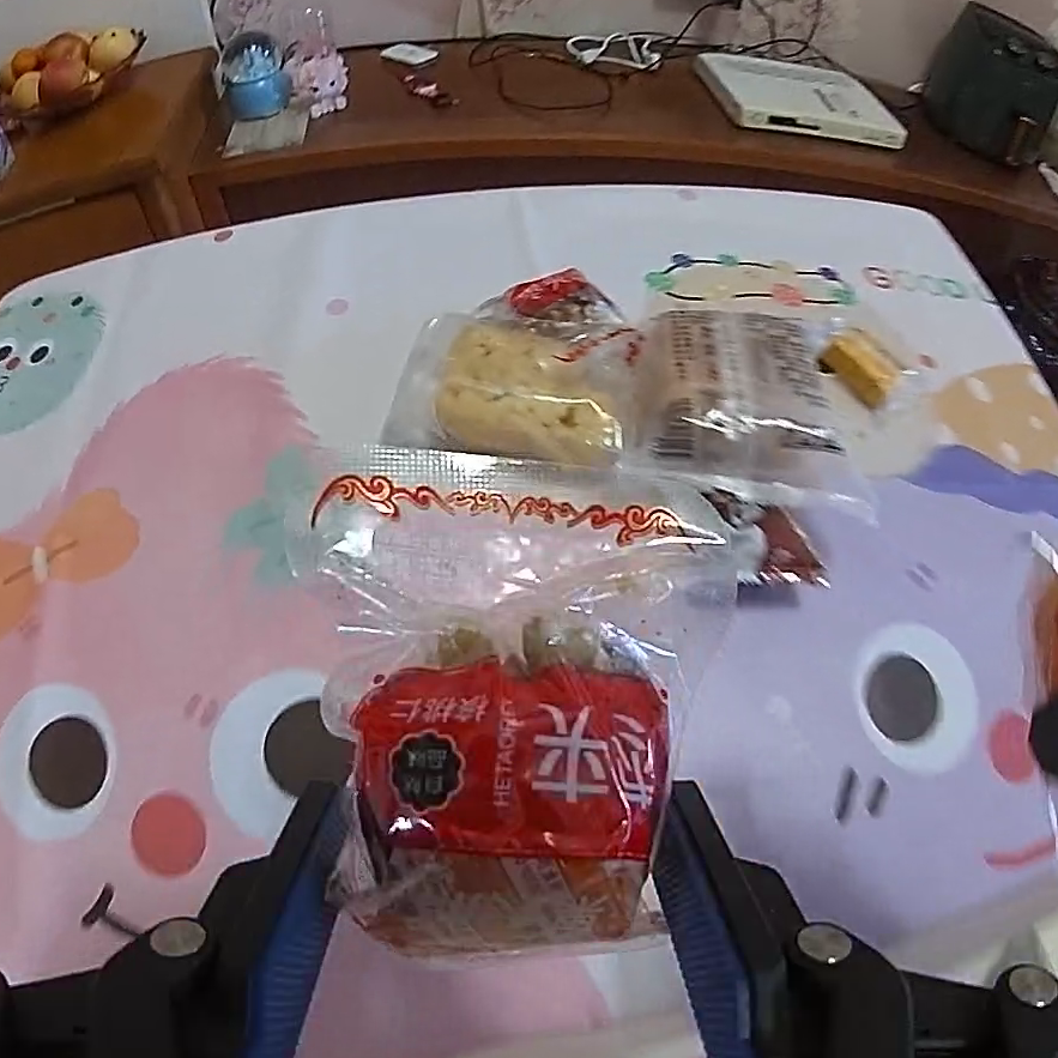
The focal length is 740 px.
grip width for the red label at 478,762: 2.6cm
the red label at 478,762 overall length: 4.3cm
